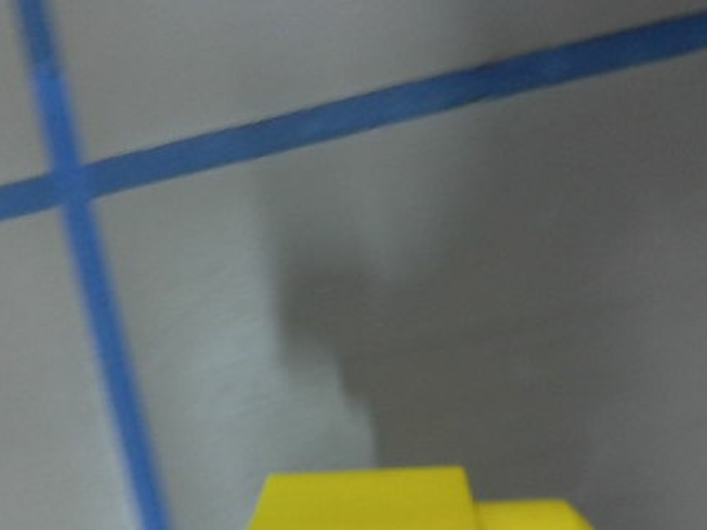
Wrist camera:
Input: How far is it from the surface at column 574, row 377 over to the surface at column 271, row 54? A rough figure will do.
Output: Around 13 centimetres.
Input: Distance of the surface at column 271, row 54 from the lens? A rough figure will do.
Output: The camera is 22 centimetres from the surface at column 271, row 54.
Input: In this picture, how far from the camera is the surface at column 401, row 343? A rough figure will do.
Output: Looks like 23 centimetres.
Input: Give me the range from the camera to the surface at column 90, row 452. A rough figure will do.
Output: I'd say 24 centimetres.
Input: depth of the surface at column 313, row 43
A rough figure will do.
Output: 22 centimetres or so.
